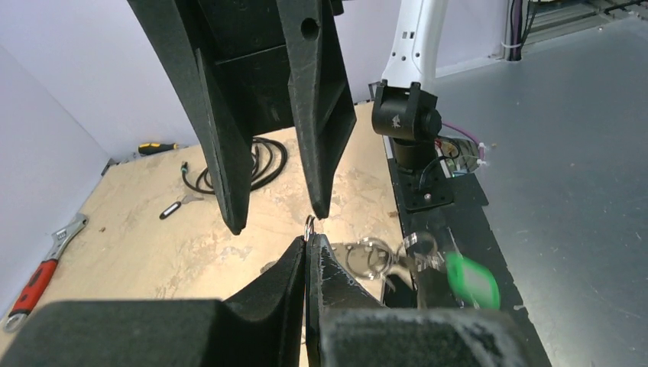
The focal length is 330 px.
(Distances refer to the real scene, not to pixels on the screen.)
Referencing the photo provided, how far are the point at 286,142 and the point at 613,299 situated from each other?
0.572m

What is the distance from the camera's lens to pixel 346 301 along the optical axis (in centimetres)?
8.1

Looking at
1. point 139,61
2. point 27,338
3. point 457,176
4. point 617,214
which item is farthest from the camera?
point 139,61

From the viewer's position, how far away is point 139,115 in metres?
0.816

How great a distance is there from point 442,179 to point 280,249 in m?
0.269

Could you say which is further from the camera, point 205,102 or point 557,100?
point 557,100

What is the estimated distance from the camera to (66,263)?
2.052 ft

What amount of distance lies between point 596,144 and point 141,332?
0.601m

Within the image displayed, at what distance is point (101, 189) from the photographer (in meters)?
0.785

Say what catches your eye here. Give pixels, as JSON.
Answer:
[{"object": "bright green plastic tag", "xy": [469, 280]}]

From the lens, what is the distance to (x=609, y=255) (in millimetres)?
360

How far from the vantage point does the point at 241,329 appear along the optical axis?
0.138 feet

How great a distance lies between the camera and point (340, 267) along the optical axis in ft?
0.360

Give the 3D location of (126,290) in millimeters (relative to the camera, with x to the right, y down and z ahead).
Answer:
(-333, 172, 534)

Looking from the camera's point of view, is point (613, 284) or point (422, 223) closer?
point (613, 284)

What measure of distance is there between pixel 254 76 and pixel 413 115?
281mm

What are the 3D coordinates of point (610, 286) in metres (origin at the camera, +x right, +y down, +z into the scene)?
(0.295, 0.104, 0.339)

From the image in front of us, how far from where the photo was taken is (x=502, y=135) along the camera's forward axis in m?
0.533
